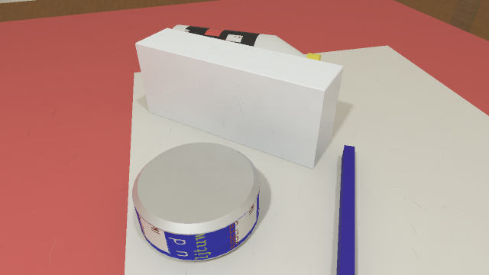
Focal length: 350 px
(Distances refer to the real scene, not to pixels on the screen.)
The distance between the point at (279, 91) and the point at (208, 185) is 9.1 centimeters.
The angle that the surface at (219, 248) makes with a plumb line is 0°.
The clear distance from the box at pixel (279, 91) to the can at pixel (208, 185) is 4.1 centimeters.
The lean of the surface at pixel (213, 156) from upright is 90°.
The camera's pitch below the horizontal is 37°.
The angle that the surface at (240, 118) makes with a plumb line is 0°.
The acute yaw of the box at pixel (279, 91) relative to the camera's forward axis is 60°.
